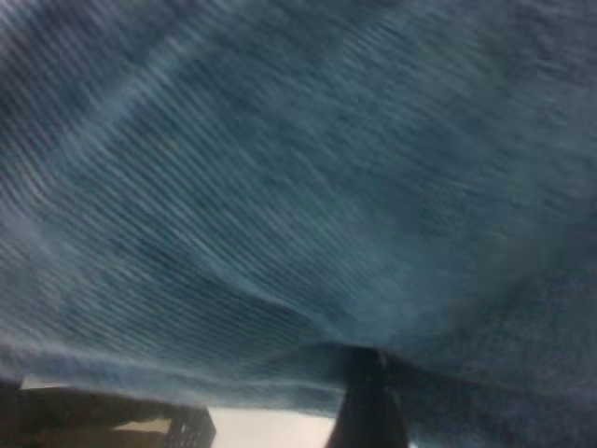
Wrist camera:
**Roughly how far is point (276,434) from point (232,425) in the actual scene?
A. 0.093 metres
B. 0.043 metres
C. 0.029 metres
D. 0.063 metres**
B

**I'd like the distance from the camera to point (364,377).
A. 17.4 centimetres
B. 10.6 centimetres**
B

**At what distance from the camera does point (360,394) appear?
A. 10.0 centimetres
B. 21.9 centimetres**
A

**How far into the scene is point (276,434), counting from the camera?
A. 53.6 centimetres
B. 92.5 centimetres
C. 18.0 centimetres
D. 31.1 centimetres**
D

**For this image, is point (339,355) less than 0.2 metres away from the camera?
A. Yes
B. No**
A

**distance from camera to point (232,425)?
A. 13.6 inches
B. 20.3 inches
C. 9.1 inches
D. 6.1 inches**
A

